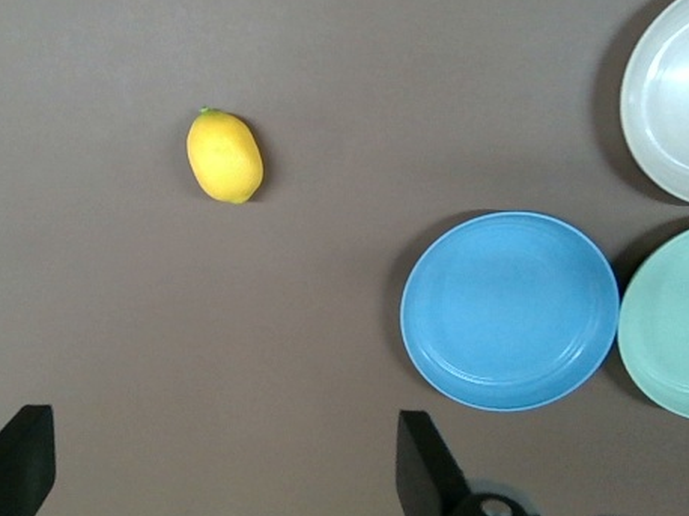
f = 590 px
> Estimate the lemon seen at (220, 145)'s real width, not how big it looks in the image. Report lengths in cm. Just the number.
6.1
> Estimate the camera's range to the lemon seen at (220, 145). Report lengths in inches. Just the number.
20.3
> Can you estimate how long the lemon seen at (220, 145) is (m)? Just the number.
0.094
